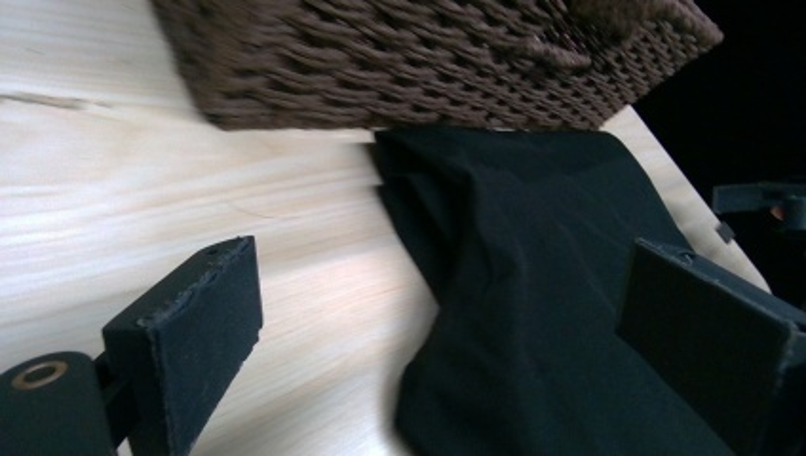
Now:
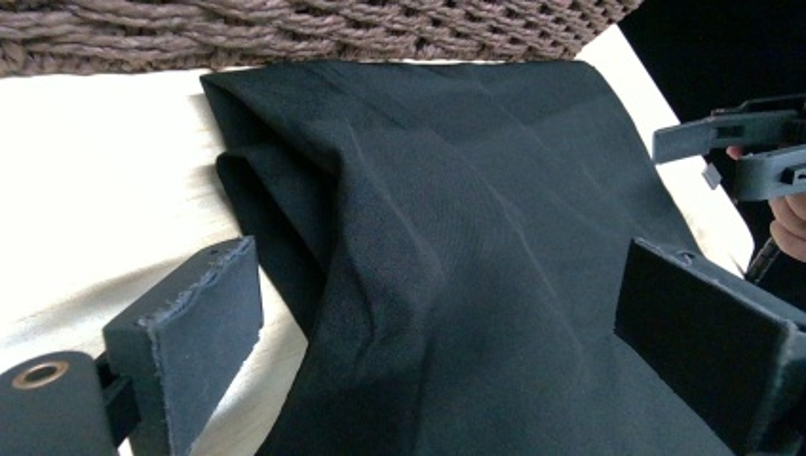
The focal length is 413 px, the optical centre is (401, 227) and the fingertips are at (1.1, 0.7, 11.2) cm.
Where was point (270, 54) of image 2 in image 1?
[403, 120]
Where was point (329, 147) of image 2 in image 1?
[463, 171]
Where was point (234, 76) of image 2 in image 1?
[396, 132]
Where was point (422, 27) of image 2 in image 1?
[492, 105]
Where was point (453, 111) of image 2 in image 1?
[518, 161]
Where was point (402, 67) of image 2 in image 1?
[482, 131]
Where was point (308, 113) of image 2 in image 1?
[446, 152]
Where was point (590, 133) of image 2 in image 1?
[615, 184]
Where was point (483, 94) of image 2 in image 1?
[535, 151]
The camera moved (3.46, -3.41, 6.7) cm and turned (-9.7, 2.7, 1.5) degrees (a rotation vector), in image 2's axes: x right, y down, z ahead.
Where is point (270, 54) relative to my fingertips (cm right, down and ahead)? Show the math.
In image 1: (403, 120)
Lens distortion: small
Without the rotation = (403, 120) rotated by (9.7, -2.7, -1.5) degrees = (379, 41)
Shift in x = 379 - 270 = 109 px
Pixels from centre = 379 - 401 = -22 px
Depth = (focal length * move right - pixels from centre * move ahead) / shift = (413 * 3.46 - (-22) * 6.7) / 109 = (1428.98 - (-147.4)) / 109 = 1576.38 / 109 = 14.5 cm
Right of the camera = (x - centre x) * depth / focal length = (270 - 401) * 14.5 / 413 = -4.6 cm
Down from the camera = (y - centre y) * depth / focal length = (54 - 227) * 14.5 / 413 = -6.1 cm
From the fingertips = (right, down, depth) - fingertips = (-4.6, -6.1, 14.5) - (1.1, 0.7, 11.2) = (-5.7, -6.8, 3.3) cm
Between the fingers? no
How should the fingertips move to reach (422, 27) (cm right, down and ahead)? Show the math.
In image 1: (492, 105)
Lens distortion: small
Without the rotation = (492, 105) rotated by (9.7, -2.7, -1.5) degrees = (473, 23)
Shift in x = 473 - 422 = 51 px
Pixels from centre = 473 - 401 = 72 px
Depth = (focal length * move right - pixels from centre * move ahead) / shift = (413 * 3.46 - 72 * 6.7) / 51 = (1428.98 - 482.4) / 51 = 946.58 / 51 = 18.6 cm
Right of the camera = (x - centre x) * depth / focal length = (422 - 401) * 18.6 / 413 = 0.9 cm
Down from the camera = (y - centre y) * depth / focal length = (27 - 227) * 18.6 / 413 = -9.0 cm
From the fingertips = (right, down, depth) - fingertips = (0.9, -9.0, 18.6) - (1.1, 0.7, 11.2) = (-0.2, -9.7, 7.4) cm
Between the fingers? no
